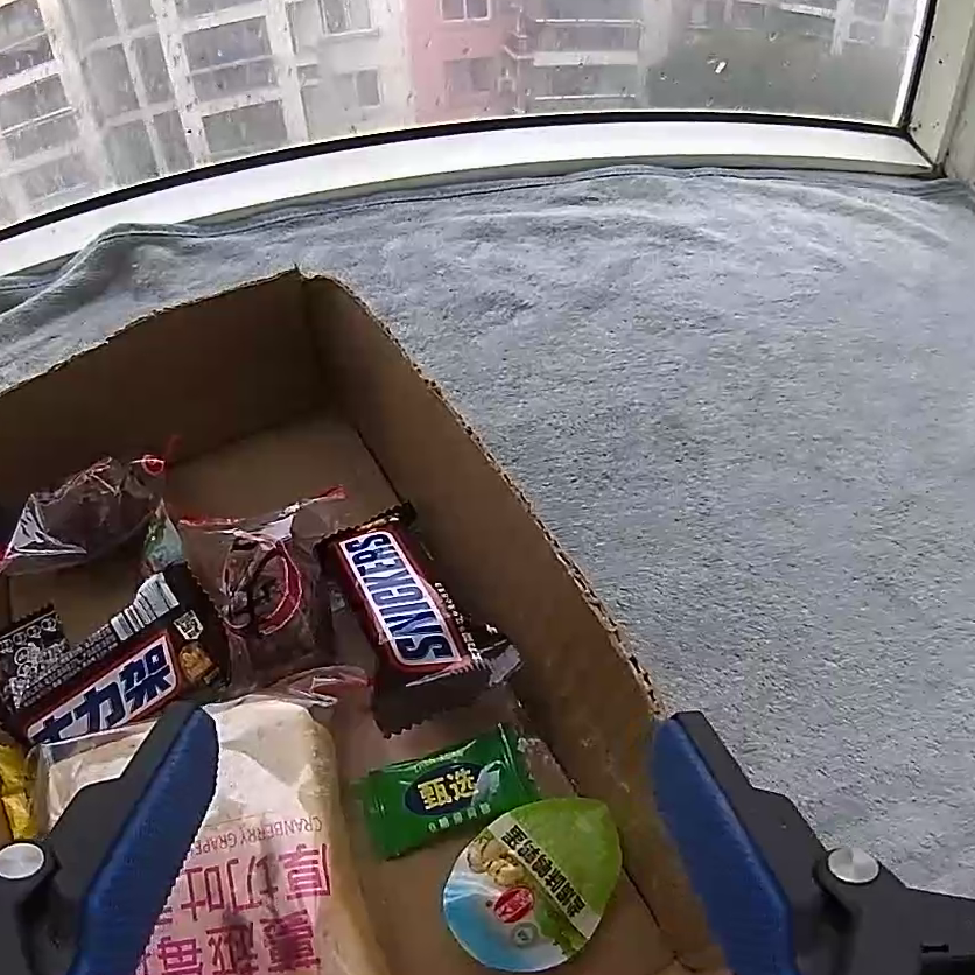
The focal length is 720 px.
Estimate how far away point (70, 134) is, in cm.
35.6
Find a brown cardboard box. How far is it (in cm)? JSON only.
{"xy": [279, 385], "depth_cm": 27.5}
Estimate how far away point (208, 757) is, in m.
0.105
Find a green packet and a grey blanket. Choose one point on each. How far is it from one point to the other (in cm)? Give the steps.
Green packet: at (460, 785), depth: about 18.4 cm
Grey blanket: at (888, 481), depth: about 25.0 cm
Difference in the image plane: about 20.0 cm
Depth difference = 25.0 - 18.4 = 6.6 cm
Straight-line distance = sqrt(difference in the image plane^2 + depth difference^2) = sqrt(20.0^2 + 6.6^2) = 21.1 cm
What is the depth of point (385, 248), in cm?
36.4
